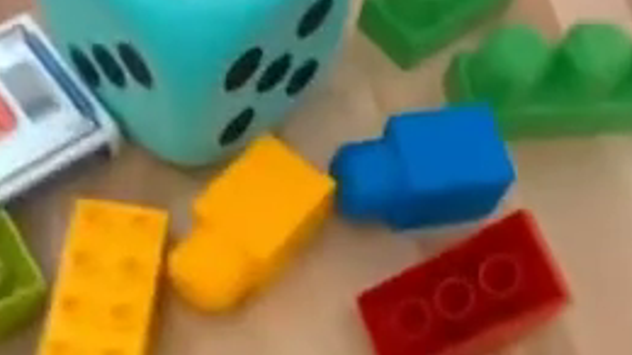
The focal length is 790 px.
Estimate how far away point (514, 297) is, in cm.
24.7
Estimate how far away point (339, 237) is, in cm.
29.2
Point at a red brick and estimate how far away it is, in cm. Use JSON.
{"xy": [463, 292], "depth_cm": 25.7}
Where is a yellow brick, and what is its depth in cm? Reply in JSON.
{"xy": [105, 288], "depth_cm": 25.7}
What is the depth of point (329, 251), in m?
0.289
